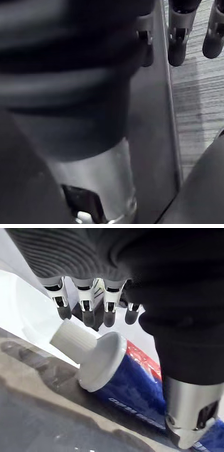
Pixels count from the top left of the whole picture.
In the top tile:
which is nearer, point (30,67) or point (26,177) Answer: I'd say point (30,67).
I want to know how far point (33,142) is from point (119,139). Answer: Around 2.4 centimeters.
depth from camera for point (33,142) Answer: Close to 6.5 centimeters.
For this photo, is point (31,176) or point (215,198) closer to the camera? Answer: Point (215,198) is closer to the camera.
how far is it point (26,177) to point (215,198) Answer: Roughly 11.8 centimeters in a straight line.
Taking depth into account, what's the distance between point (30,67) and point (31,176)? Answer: Close to 12.0 centimeters.
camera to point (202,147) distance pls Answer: That's 57.4 centimeters.
